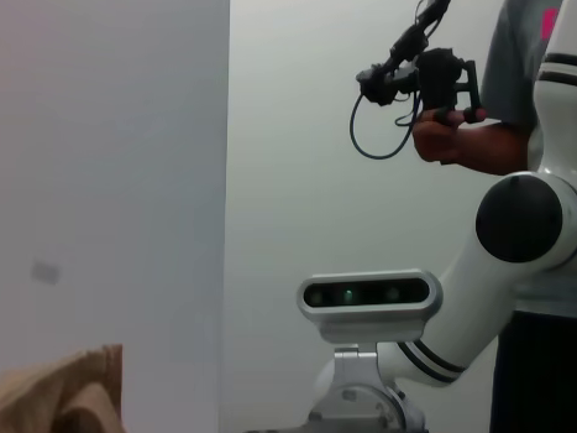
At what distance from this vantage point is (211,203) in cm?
93.9

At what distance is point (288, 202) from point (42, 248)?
54.06 inches

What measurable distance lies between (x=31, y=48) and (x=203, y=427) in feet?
1.707

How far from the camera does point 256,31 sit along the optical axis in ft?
7.815

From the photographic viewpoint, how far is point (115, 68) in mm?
956

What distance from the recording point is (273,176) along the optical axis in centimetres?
227.9

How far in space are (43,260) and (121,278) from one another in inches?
3.89

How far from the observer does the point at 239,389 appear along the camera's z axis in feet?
7.172

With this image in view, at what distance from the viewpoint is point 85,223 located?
93.3 centimetres

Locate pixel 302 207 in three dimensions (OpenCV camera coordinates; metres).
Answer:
(0.041, -0.028, 2.261)

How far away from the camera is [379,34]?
2381 millimetres

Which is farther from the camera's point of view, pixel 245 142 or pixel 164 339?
pixel 245 142

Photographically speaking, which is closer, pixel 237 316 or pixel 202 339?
pixel 202 339

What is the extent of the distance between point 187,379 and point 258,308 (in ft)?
4.319

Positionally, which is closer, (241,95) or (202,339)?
(202,339)

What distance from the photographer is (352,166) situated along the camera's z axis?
7.485 ft

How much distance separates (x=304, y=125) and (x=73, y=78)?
1.399 metres

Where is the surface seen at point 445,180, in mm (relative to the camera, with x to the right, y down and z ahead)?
(468, -110, 2267)

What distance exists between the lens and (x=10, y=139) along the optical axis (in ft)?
3.097

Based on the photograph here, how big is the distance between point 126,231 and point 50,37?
10.72 inches

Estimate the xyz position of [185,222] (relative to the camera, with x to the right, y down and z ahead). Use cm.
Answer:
(-12.8, 0.7, 93.5)
